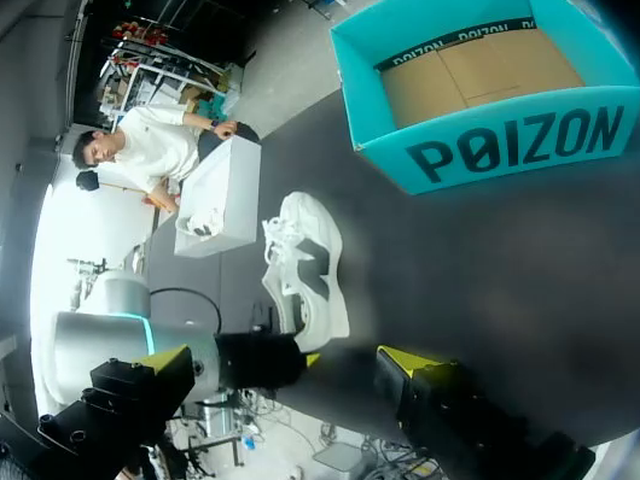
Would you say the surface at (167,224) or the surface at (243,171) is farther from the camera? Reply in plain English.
In terms of distance to the camera, between the surface at (167,224) and the surface at (243,171) the larger belongs to the surface at (167,224).

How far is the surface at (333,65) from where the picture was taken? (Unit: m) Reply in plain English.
The surface at (333,65) appears at a camera distance of 1.73 m.

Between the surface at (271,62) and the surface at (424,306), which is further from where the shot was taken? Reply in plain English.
In this photo, of the surface at (424,306) and the surface at (271,62), the more distant one is the surface at (271,62).

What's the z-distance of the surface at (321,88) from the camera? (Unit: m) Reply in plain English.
The surface at (321,88) appears at a camera distance of 1.78 m.

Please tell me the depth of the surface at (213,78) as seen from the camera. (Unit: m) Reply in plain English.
The surface at (213,78) has a depth from the camera of 2.77 m.

